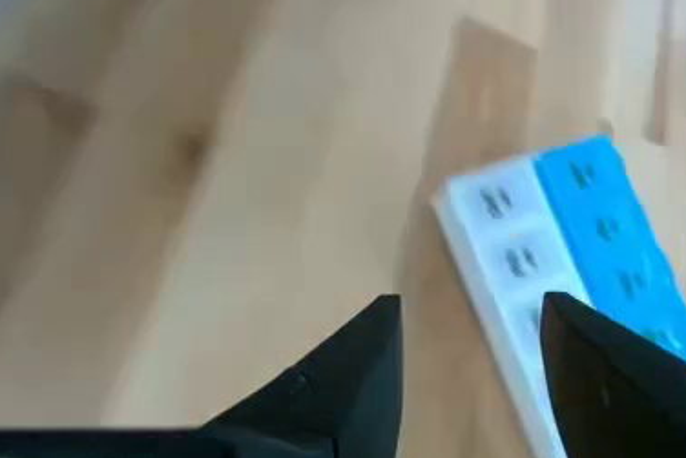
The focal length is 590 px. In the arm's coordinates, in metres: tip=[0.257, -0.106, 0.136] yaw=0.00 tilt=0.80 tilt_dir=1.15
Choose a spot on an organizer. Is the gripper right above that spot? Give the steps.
Organizer: pixel (577, 249)
Spot straight below the gripper: (315, 385)
Gap right in the image: about 0.101 m
Gap up in the image: about 0.056 m
Image right, in the arm's axes = (cos(yaw), sin(yaw)) = (cos(0.00), sin(0.00)) = (1.000, 0.000)
Image up, in the arm's axes = (-sin(yaw), cos(yaw)) = (0.000, 1.000)
Move = gap right * image right + gap up * image up = 0.101 * (1.000, 0.000) + 0.056 * (0.000, 1.000) = (0.101, 0.056) m
New position = tip + move = (0.257, -0.106) + (0.101, 0.056) = (0.358, -0.050) m
Length of the move = sqrt(0.101^2 + 0.056^2) = 0.115 m
Lined up (within 0.02 m)? 0.115 >= 0.02, so no
